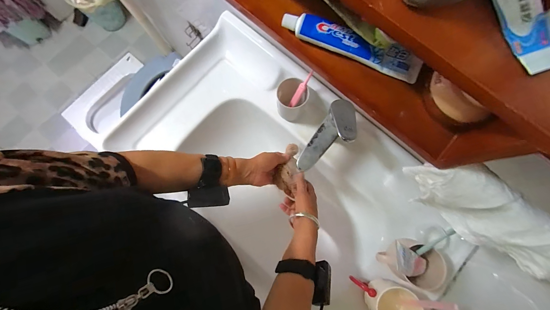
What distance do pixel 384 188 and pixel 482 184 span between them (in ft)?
1.10

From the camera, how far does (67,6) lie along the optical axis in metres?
1.47

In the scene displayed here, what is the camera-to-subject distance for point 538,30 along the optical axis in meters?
0.17

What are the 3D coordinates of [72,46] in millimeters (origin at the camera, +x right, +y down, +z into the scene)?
(-1368, -734, 1567)

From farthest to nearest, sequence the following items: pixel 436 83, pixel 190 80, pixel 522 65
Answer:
pixel 190 80
pixel 436 83
pixel 522 65

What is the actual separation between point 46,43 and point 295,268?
216.9 centimetres

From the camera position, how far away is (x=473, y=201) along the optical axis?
0.27 m

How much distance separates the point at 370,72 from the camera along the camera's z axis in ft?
0.95

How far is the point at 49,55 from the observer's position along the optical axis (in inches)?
61.67

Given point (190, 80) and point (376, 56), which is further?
point (190, 80)

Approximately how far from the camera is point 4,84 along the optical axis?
1.56m

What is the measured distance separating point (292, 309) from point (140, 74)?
1.71 metres

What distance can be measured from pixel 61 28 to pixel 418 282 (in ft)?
7.55

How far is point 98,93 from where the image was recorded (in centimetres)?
156.9

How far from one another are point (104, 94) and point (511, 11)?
196.6 centimetres

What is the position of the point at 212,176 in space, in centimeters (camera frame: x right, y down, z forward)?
(-11.3, 3.9, 42.3)

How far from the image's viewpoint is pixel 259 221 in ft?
2.42

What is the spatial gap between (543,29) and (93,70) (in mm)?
2029

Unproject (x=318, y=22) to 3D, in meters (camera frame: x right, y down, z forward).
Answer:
(0.053, -0.160, 0.279)

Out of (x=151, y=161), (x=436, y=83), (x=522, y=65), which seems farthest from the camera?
(x=151, y=161)

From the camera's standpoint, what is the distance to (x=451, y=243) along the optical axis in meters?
0.54

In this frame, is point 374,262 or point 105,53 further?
point 105,53

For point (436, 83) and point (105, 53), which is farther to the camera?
point (105, 53)
